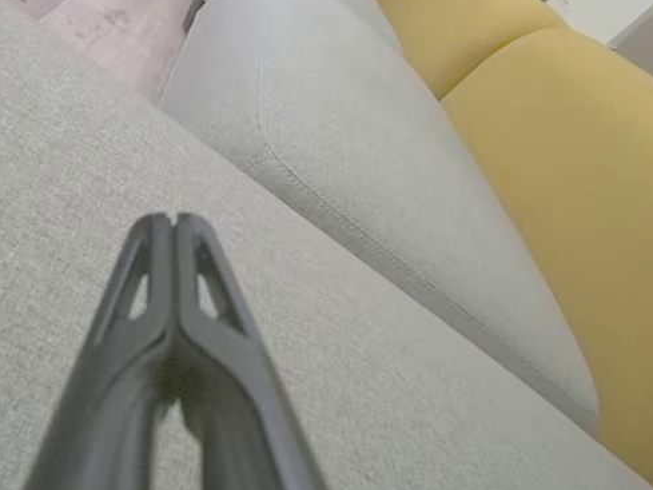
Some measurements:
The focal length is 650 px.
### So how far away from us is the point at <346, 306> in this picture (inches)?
15.2 inches

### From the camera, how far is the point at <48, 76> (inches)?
12.4 inches

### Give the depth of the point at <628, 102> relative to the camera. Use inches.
49.7 inches

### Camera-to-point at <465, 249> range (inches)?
30.5 inches

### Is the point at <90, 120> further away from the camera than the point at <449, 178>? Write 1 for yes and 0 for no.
0

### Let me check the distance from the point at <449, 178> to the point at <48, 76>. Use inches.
26.3 inches

